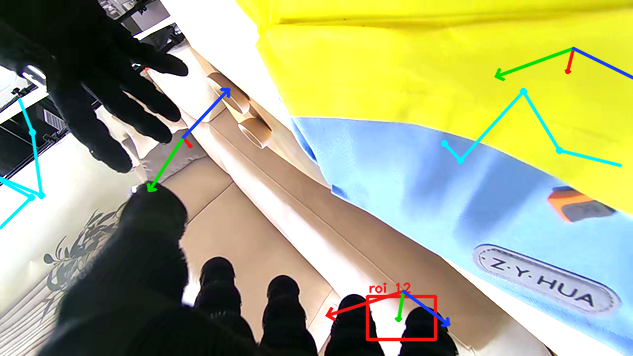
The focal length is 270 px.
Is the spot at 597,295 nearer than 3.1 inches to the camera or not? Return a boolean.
false
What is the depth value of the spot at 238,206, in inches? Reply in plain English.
Relative to the camera, the spot at 238,206 sits at a depth of 26.2 inches.
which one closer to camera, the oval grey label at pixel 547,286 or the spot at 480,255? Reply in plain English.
In this photo, of the oval grey label at pixel 547,286 and the spot at 480,255, the one closer to the camera is the oval grey label at pixel 547,286.
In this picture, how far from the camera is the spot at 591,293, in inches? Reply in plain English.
The range from the camera to the spot at 591,293 is 5.0 inches.
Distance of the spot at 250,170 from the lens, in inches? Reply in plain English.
Looking through the camera, the spot at 250,170 is about 27.1 inches away.
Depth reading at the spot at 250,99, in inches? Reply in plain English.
Looking through the camera, the spot at 250,99 is about 31.3 inches away.
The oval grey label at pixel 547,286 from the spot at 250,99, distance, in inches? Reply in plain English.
The oval grey label at pixel 547,286 and the spot at 250,99 are 30.4 inches apart.
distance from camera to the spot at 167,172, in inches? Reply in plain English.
The spot at 167,172 lies at roughly 30.5 inches from the camera.
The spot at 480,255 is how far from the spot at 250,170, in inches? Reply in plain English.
The Euclidean distance from the spot at 250,170 to the spot at 480,255 measures 22.8 inches.
